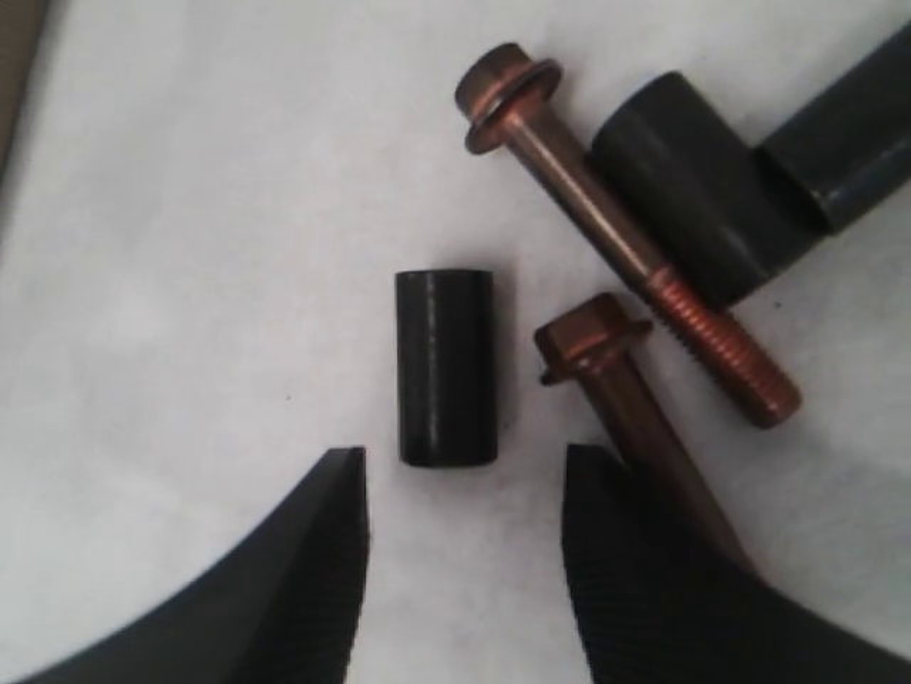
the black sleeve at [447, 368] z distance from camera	12 centimeters
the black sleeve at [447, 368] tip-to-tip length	3 centimeters
